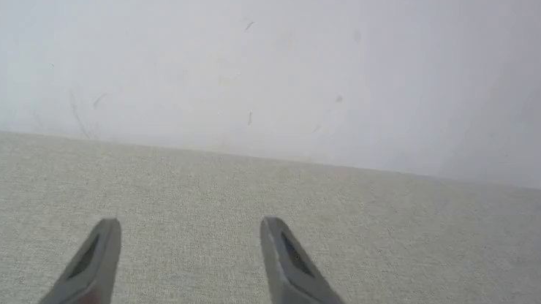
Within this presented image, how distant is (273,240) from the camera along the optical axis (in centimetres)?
9.3

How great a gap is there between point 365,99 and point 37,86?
1.597ft

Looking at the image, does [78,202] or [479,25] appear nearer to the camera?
[78,202]

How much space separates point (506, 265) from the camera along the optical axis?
33.7cm

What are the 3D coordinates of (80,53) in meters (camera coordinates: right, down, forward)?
(-0.261, -0.138, 0.473)

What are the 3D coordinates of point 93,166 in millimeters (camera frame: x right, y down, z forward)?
(-173, 14, 333)

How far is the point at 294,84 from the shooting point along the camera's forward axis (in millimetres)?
549

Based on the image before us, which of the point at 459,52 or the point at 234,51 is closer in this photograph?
the point at 234,51

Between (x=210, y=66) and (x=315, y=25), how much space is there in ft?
0.490

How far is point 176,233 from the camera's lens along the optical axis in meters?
0.269

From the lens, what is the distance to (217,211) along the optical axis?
0.307 meters

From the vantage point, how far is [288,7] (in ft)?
1.615

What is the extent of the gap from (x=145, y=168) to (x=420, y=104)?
43.8 cm

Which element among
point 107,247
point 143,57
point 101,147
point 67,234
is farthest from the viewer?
point 143,57

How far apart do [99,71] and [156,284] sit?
0.377m

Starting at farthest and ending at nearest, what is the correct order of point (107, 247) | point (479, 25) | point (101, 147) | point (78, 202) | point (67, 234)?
point (479, 25), point (101, 147), point (78, 202), point (67, 234), point (107, 247)

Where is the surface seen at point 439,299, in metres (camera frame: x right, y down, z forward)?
(0.120, 0.107, 0.275)

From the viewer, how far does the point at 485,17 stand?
543 millimetres

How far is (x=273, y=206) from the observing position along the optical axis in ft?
1.098

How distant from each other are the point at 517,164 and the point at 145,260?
2.251ft

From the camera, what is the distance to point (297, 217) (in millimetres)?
327

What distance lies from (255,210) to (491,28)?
44.6 centimetres
